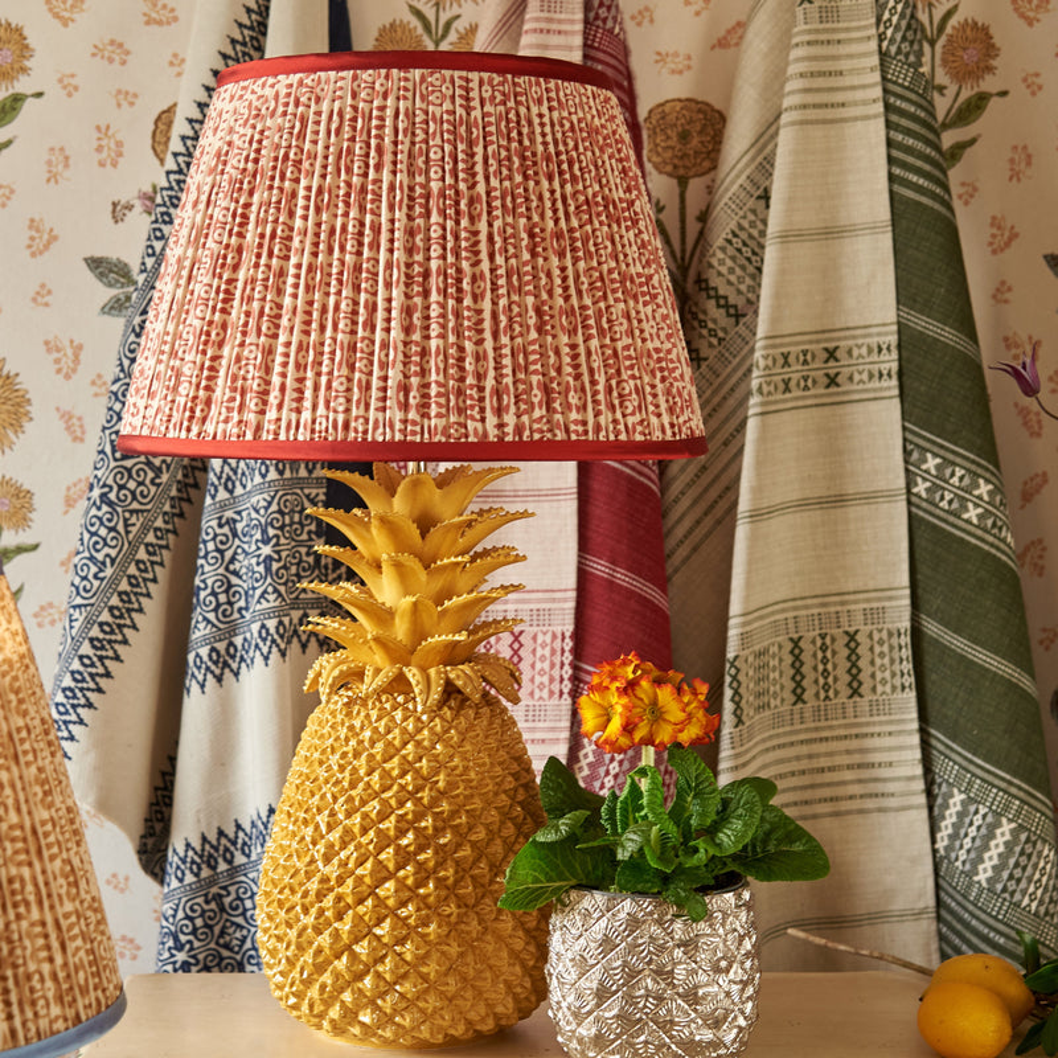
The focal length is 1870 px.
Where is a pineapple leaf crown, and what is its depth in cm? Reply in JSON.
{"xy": [417, 587], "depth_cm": 131.3}
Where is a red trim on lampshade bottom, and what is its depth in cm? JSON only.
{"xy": [411, 450], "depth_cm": 109.0}
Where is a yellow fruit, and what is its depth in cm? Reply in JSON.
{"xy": [989, 980], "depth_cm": 139.7}
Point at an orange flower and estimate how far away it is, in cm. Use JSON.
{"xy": [644, 706], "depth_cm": 128.5}
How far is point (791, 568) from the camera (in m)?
1.62
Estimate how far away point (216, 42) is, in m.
1.66
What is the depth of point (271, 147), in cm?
113.1
